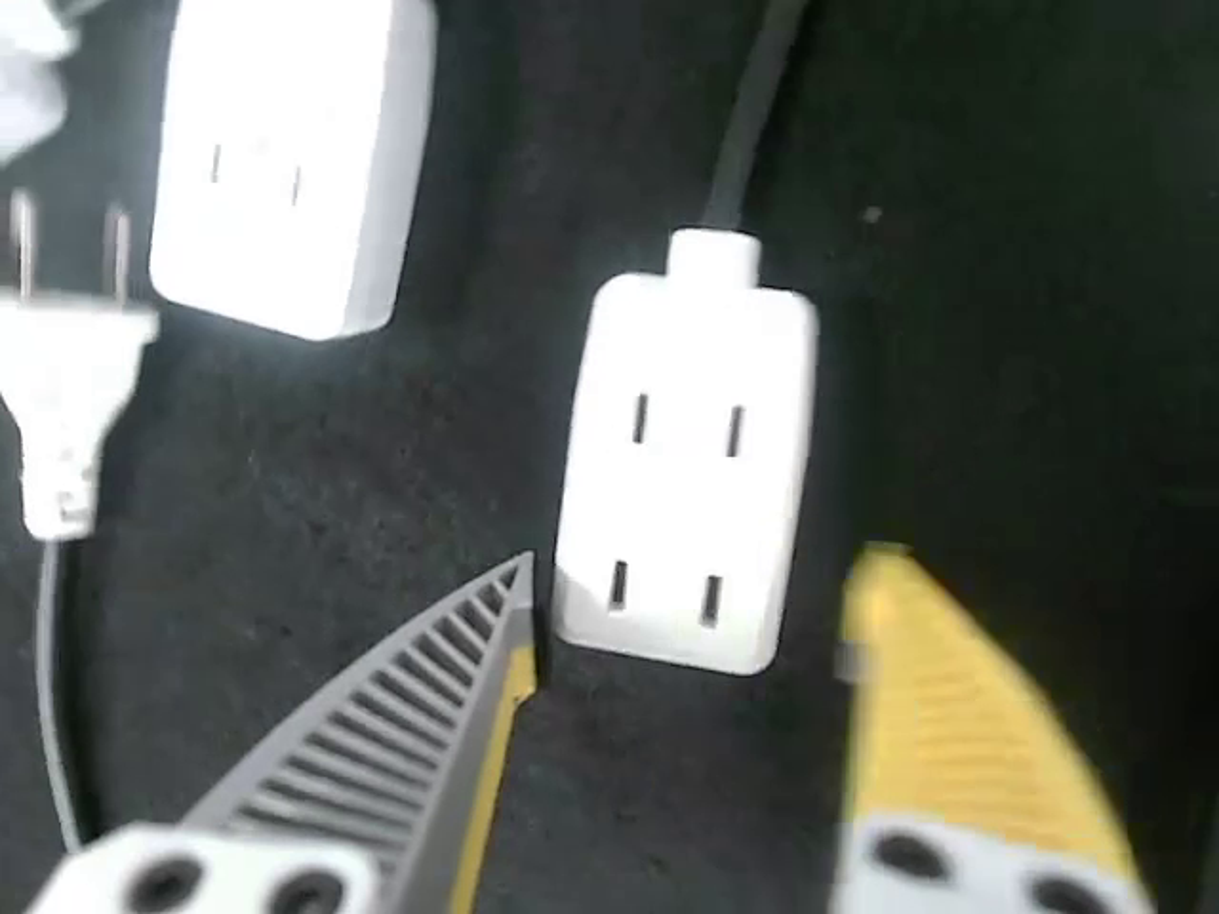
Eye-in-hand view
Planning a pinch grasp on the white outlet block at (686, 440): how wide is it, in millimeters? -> 31 mm
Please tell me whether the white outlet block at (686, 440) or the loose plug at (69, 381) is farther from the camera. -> The loose plug
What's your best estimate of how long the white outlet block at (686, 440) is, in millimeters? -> 58 mm
